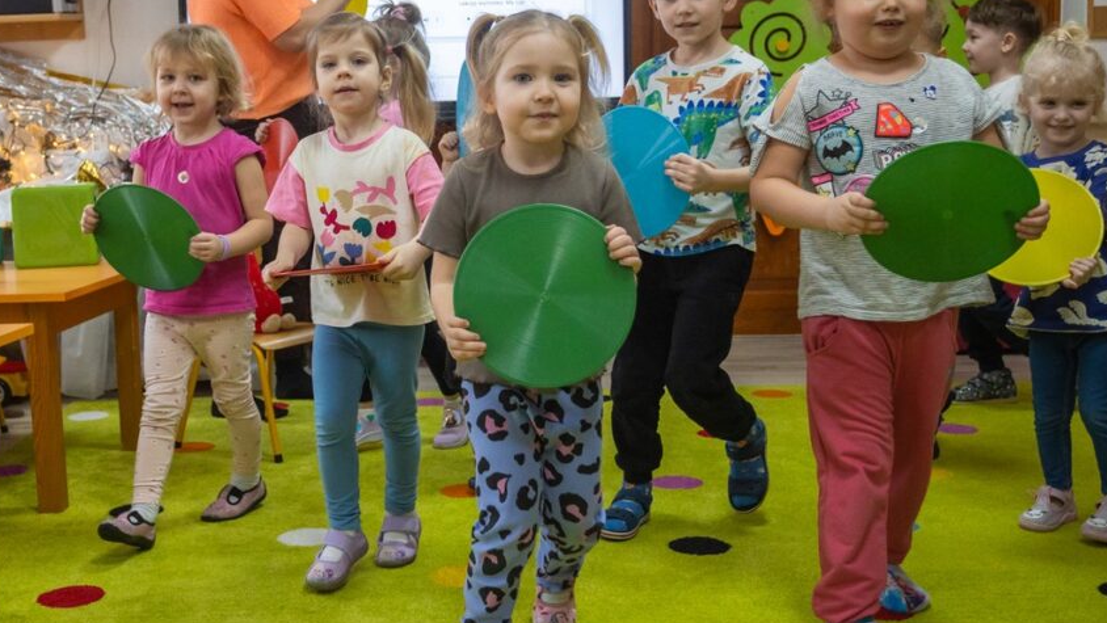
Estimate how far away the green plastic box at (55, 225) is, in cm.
306.2
